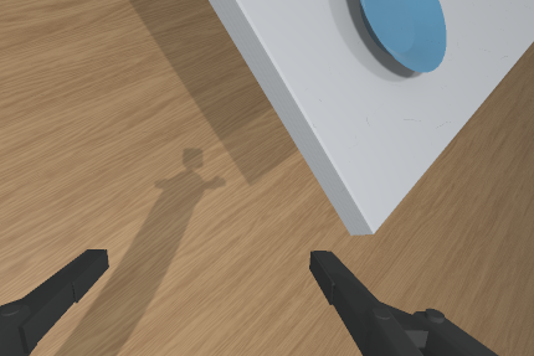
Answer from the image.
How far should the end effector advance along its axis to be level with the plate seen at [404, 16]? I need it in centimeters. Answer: 25.2 cm
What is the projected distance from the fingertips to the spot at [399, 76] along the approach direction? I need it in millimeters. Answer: 220 mm
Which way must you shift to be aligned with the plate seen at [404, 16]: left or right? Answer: right
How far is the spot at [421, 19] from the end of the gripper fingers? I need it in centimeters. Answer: 39.3 cm
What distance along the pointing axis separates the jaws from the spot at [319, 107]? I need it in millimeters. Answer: 147 mm
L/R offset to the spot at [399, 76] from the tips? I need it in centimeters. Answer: right: 19.6 cm
